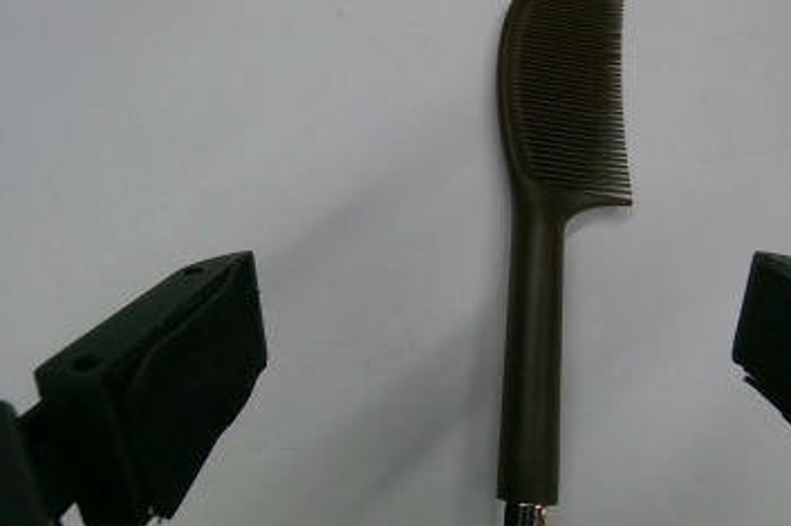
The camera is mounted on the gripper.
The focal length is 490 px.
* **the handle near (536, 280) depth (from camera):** 16.6 centimetres
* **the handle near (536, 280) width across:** 1.8 centimetres
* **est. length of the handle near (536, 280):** 9.6 centimetres
